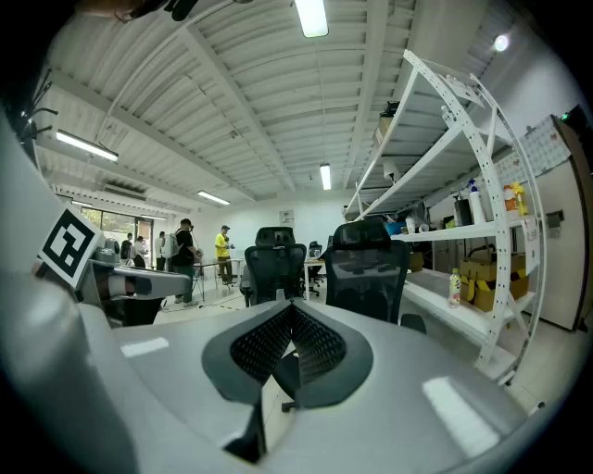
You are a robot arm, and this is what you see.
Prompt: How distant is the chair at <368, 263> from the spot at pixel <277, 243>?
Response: 0.62 meters.

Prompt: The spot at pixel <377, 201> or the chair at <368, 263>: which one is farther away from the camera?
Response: The spot at pixel <377, 201>.

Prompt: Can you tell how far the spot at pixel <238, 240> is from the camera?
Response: 4.25 meters.

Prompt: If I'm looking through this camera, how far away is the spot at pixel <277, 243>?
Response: 1.01 meters.

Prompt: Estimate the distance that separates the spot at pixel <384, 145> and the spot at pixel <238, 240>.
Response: 4.26 meters.

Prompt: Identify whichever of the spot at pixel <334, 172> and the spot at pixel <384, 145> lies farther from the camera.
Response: The spot at pixel <334, 172>.

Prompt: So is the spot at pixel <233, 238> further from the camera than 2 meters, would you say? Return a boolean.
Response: True

